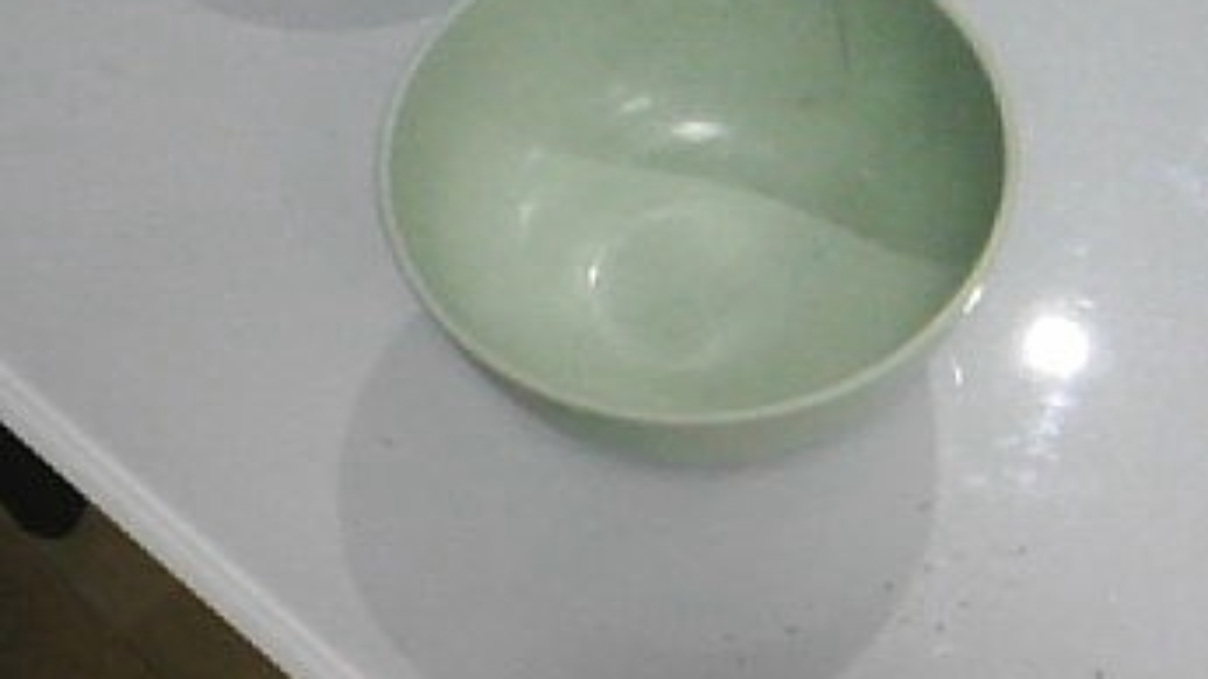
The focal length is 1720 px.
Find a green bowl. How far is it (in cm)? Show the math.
Position in the image: (695, 176)
Opposite edges: (455, 12), (935, 332)
Size in pixels = sqrt((935 - 455)**2 + (332 - 12)**2) = 577 px
Real size ~ 12.5 cm
Distance = focal length * real size / size in pixels = 1720 * 12.5 / 577 = 37.3 cm
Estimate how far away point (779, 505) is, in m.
0.385
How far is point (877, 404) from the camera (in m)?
0.357
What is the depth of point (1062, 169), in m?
0.426
